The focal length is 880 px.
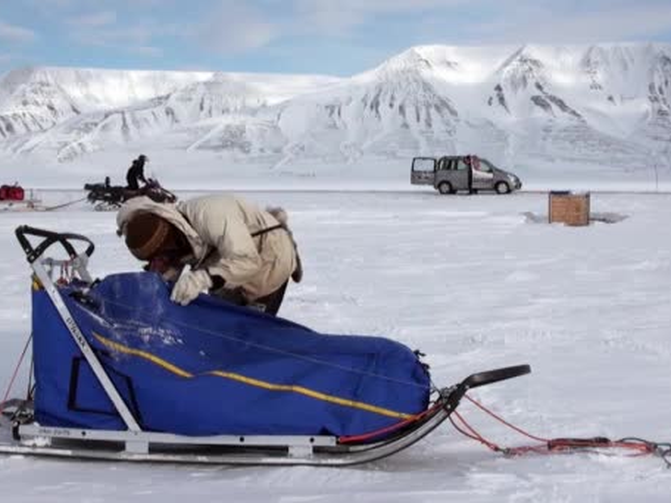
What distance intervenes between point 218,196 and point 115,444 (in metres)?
1.25

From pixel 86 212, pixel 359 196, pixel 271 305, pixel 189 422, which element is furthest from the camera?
pixel 359 196

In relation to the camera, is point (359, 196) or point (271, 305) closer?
point (271, 305)

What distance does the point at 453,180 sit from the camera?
29794 millimetres

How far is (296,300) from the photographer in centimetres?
859

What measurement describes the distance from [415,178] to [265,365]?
29780mm

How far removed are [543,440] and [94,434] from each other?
211cm

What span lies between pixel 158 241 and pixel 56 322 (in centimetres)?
59

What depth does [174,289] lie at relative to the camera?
12.7 feet

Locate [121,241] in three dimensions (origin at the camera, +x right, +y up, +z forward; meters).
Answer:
(-3.43, 0.15, 14.26)

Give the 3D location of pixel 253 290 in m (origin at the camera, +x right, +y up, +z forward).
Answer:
(-0.40, -0.19, 4.35)

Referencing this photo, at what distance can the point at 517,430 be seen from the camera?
4.41m

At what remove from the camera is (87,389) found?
402 cm

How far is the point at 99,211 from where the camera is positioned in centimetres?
2300

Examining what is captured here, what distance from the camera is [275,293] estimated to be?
4.56 metres

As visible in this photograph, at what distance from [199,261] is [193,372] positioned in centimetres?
55

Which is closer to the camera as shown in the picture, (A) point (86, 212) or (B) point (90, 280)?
(B) point (90, 280)

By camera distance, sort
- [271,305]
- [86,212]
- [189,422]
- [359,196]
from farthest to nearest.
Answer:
1. [359,196]
2. [86,212]
3. [271,305]
4. [189,422]

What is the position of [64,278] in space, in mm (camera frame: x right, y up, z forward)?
(-1307, -131, 4290)

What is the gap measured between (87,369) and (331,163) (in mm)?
76459

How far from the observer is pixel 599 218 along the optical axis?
17435 mm

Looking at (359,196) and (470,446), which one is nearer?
(470,446)

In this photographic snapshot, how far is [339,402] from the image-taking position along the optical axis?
385 cm
